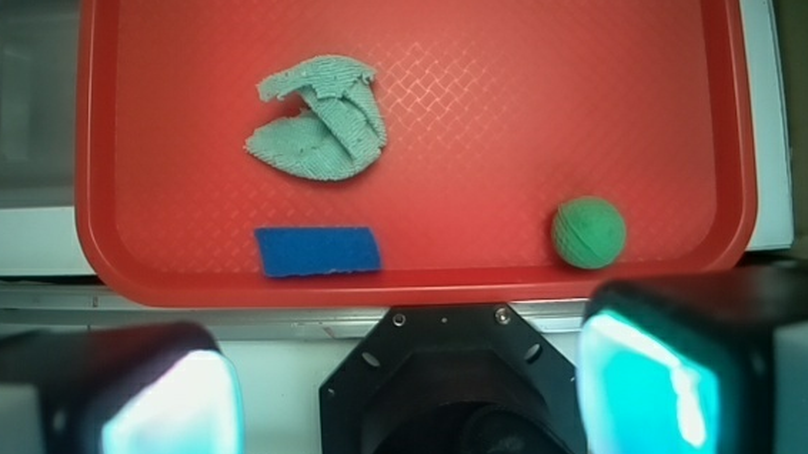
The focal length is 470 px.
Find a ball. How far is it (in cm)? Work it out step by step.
Position in the image: (590, 233)
Opposite edges: (551, 233), (625, 233)
Span in pixels = 625 - 551 = 74 px
Physical span ≈ 4.6 cm
Distance from the camera = focal length * physical span / span in pixels = 470 * 4.6 / 74 = 29.2 cm
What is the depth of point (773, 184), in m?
0.329
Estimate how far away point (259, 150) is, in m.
0.310
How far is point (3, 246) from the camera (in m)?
0.321
